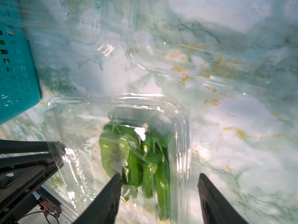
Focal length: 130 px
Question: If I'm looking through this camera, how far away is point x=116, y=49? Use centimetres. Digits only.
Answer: 14.2

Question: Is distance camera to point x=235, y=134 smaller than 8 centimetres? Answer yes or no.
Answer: no

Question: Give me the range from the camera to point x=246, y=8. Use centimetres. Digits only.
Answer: 8.9

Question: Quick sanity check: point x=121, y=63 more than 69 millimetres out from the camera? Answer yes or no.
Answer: yes

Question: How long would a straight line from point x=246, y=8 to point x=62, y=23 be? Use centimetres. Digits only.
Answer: 20.1

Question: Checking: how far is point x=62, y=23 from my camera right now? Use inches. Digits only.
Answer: 6.4

